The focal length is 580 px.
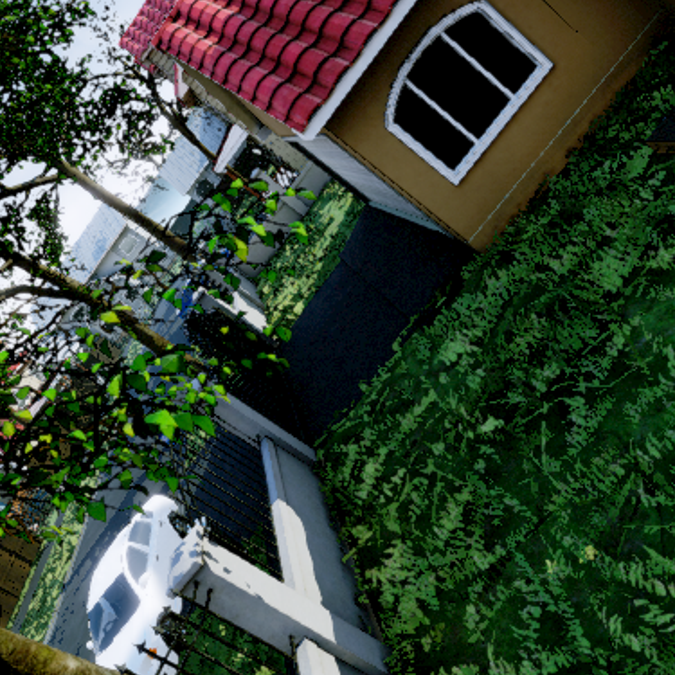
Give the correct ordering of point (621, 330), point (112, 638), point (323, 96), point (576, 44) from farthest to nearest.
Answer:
point (112, 638)
point (576, 44)
point (323, 96)
point (621, 330)

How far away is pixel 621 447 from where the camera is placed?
559 cm

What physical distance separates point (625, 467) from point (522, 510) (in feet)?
3.35

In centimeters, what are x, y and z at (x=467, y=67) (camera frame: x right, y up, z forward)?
(170, 368, 791)

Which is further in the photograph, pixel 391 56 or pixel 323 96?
pixel 391 56

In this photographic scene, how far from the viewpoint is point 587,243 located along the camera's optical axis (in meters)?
7.06

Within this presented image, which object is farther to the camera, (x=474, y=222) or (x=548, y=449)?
(x=474, y=222)

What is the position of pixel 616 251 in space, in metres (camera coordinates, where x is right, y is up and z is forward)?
(2.89, 0.96, 6.65)

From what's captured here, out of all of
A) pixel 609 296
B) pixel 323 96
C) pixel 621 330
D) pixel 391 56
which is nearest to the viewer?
pixel 621 330

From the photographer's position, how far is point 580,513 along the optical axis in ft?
18.2

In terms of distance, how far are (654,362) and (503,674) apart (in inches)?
115

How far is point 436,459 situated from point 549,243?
10.0 ft

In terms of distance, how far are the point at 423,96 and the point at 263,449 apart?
547 cm

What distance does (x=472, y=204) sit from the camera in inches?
336

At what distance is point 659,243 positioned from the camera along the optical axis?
627cm

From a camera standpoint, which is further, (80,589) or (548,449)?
(80,589)

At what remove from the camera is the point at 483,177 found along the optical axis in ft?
27.7

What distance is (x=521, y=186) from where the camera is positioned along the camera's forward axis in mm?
8595

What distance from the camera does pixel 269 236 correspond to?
3550mm

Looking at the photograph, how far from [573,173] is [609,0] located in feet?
7.67

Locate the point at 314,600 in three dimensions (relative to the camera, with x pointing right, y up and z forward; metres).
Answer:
(-0.29, -2.63, 6.10)

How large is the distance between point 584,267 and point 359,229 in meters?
7.45

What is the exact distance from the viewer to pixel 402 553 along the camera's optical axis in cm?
658
